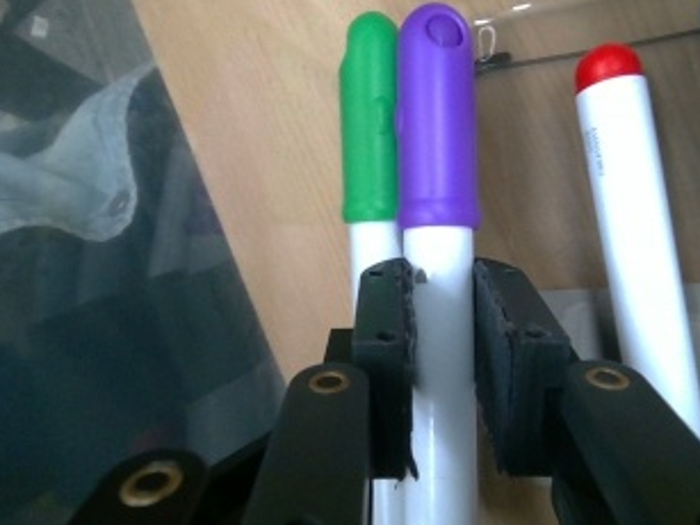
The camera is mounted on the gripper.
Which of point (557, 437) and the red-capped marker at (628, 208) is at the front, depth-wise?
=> Point (557, 437) is closer to the camera.
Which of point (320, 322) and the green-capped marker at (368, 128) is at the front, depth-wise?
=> The green-capped marker at (368, 128) is closer to the camera.
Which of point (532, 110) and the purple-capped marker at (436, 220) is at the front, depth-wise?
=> The purple-capped marker at (436, 220) is closer to the camera.
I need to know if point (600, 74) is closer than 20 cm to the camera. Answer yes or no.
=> yes
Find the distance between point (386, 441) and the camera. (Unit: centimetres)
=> Around 7.5 cm.
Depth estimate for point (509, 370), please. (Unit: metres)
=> 0.071 m or so.
